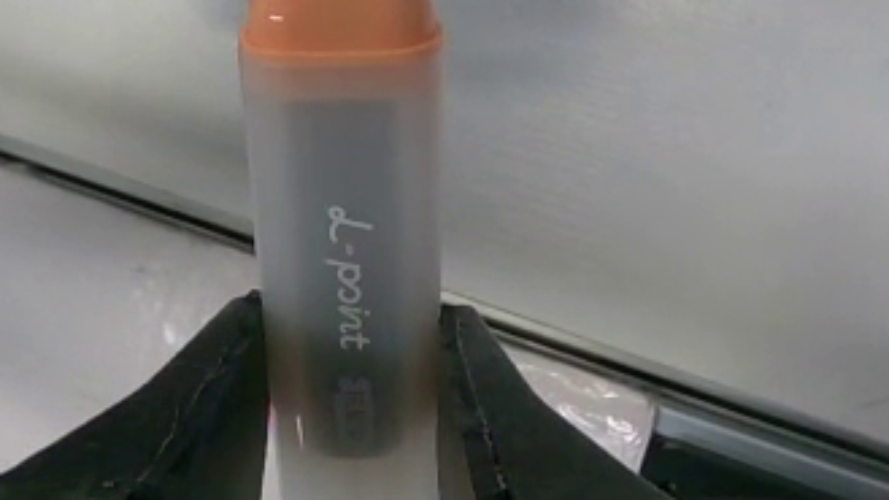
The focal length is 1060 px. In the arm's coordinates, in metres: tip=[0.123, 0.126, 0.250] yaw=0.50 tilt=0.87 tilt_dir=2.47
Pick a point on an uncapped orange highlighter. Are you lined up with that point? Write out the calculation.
Uncapped orange highlighter: at (347, 231)
Spot straight below the gripper: (352, 328)
Error right in the picture ≈ 0.010 m
Error up in the picture ≈ 0.016 m
Picture right, in the arm's axes = (cos(yaw), sin(yaw)) = (cos(0.50), sin(0.50)) = (0.878, 0.479)
Picture up, in the arm's axes = (-sin(yaw), cos(yaw)) = (-0.479, 0.878)
Move = error right * picture right + error up * picture up = 0.010 * (0.878, 0.479) + 0.016 * (-0.479, 0.878) = (0.001, 0.019) m
Goal = tip + move = (0.123, 0.126) + (0.001, 0.019) = (0.124, 0.145) m
Length of the move = sqrt(0.001^2 + 0.019^2) = 0.019 m
Lined up (within 0.02 m)? 0.019 < 0.02, so yes
